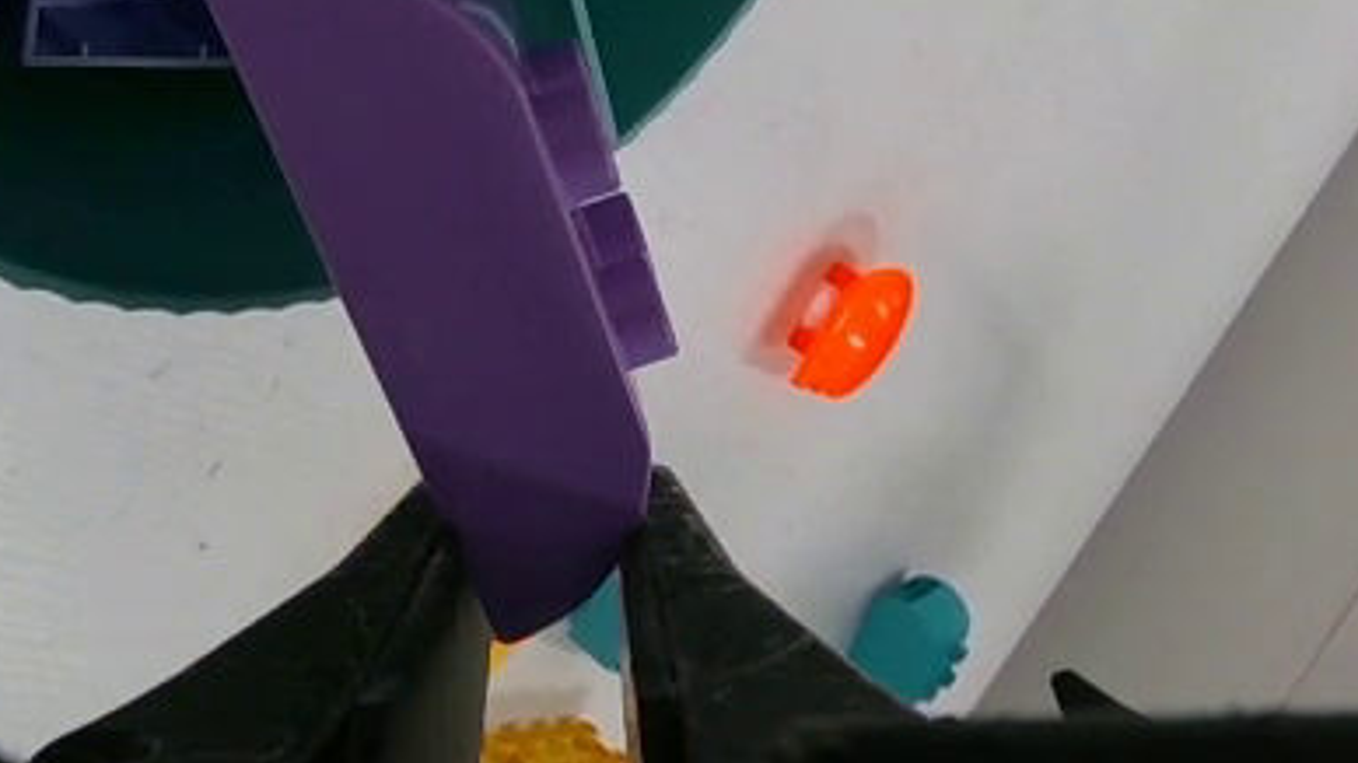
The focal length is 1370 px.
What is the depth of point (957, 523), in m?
0.67
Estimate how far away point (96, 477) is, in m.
0.26
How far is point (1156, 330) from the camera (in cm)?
75.4
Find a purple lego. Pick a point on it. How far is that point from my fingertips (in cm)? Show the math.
Where the fingertips would meet: pixel (547, 488), depth ≈ 14.9 cm
Purple lego: pixel (376, 64), depth ≈ 10.3 cm
Forward = object depth − fingertip depth = 10.3 − 14.9 = -4.6 cm
Right of the fingertips ≈ -1.1 cm
Down from the fingertips ≈ -3.7 cm
Total distance = √(forward² + right² + down²) = √((-4.6)² + (-1.1)² + (-3.7)²) = 6.0 cm
